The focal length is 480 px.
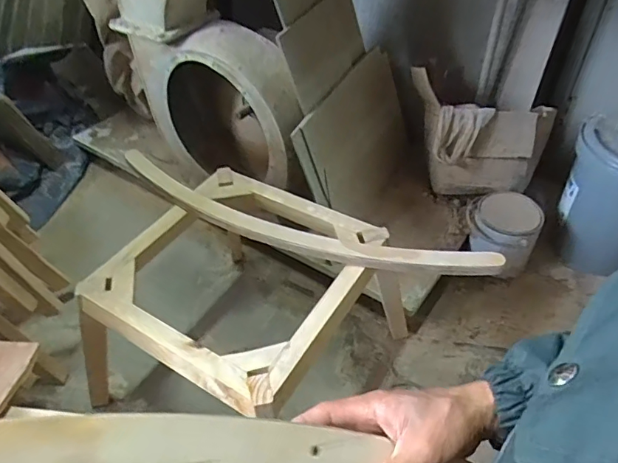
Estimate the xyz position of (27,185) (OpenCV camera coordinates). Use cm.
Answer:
(-100.6, -16.5, 170.4)

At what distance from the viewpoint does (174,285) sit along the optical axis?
53.38 inches

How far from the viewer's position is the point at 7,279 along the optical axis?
0.974 meters

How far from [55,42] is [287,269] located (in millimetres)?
1578

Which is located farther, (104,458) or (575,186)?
(575,186)

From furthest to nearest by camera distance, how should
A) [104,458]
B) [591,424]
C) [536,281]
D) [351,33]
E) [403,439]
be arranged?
1. [536,281]
2. [351,33]
3. [403,439]
4. [104,458]
5. [591,424]

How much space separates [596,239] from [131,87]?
1607 millimetres

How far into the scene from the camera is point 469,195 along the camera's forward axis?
1.457m

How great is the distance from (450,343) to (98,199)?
129.0cm

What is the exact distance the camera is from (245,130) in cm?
145.6

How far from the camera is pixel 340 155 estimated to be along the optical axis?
136.1 cm

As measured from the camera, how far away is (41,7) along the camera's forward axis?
208.9cm

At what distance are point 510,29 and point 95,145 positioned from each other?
4.799 feet

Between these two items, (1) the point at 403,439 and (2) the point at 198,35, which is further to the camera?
(2) the point at 198,35

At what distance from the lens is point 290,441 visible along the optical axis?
0.362m

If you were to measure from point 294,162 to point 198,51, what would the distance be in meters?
0.347

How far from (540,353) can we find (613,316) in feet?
0.619

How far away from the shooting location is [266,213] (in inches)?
43.84

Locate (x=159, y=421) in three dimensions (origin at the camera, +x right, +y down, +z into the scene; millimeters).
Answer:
(-105, 134, 337)

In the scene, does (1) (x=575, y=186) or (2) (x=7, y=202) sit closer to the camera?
(2) (x=7, y=202)

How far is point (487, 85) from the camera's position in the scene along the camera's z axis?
168.2 centimetres

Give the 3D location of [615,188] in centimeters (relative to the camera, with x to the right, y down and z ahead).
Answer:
(82.9, -11.7, 129.1)

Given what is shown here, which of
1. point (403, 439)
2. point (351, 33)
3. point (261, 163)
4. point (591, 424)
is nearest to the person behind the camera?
point (591, 424)
